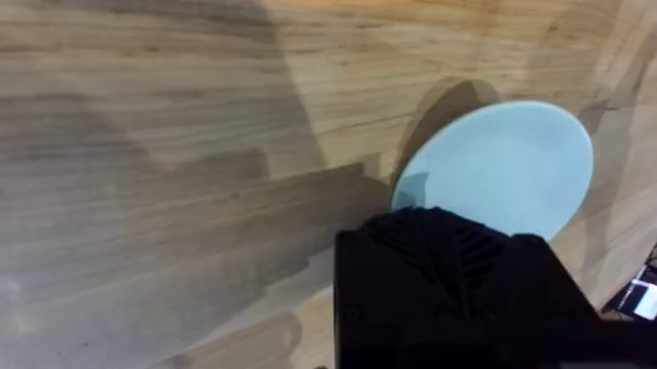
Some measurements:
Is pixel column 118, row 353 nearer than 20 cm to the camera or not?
Yes.
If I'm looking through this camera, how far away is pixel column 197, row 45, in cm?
Approximately 11.2 cm.
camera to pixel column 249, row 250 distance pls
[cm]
Somewhere near 15.6 cm.
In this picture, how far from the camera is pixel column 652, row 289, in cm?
The camera is 201.5 cm from pixel column 652, row 289.
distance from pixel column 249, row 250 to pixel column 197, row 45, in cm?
I'd say 8.2 cm.
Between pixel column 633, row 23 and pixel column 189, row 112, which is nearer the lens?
The closer one is pixel column 189, row 112.
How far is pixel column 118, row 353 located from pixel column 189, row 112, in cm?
Estimated: 9.3 cm.
